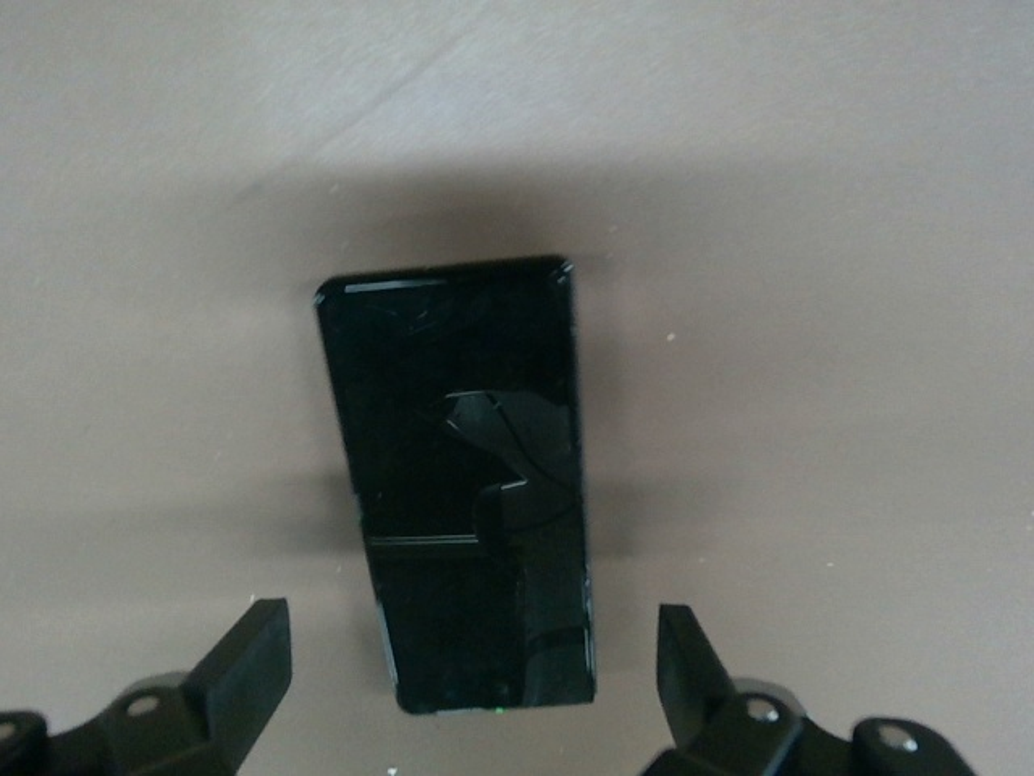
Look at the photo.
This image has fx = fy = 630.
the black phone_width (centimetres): 6.9
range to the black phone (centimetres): 17.7
